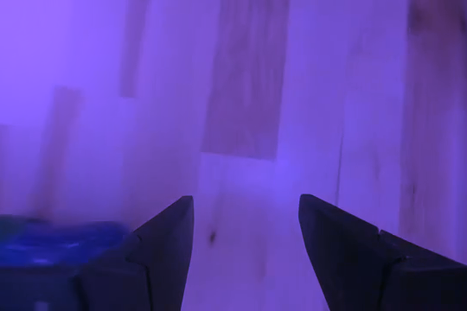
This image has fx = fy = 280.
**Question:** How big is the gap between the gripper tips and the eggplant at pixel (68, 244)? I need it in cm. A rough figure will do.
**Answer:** 8 cm

